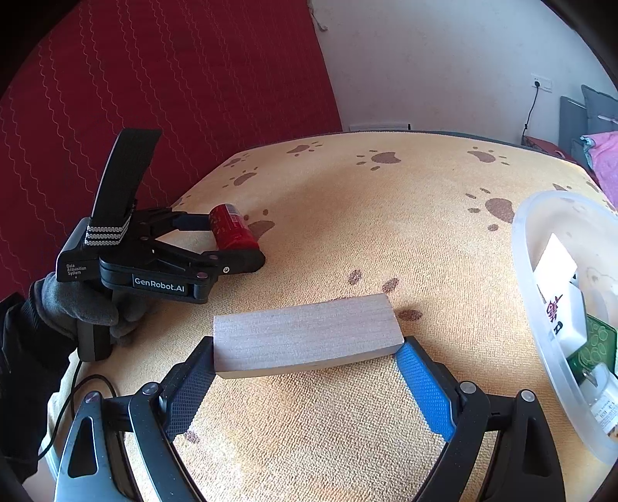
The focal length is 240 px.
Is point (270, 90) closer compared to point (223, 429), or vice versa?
point (223, 429)

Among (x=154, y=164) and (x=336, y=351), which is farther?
(x=154, y=164)

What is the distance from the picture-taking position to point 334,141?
1.208 ft

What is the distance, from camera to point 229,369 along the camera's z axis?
3.77 inches

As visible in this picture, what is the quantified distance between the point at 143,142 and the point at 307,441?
7.22 inches

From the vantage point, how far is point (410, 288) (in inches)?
5.57

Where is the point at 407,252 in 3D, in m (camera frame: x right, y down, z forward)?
(0.070, -0.014, 0.162)

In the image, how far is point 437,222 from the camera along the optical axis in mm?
174

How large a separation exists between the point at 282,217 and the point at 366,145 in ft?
0.65

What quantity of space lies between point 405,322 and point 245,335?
0.289 feet

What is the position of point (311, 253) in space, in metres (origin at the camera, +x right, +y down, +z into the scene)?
(0.001, -0.015, 0.187)

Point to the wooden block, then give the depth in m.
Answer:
(305, 334), 0.106 m

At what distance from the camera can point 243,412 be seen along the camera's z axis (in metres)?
0.11

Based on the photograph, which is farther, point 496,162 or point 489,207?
point 496,162

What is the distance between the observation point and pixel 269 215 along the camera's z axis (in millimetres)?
245

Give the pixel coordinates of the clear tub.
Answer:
(533, 309)

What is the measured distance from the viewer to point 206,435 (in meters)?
0.11

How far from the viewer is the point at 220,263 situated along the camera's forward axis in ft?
0.52

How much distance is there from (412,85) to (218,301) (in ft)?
5.08
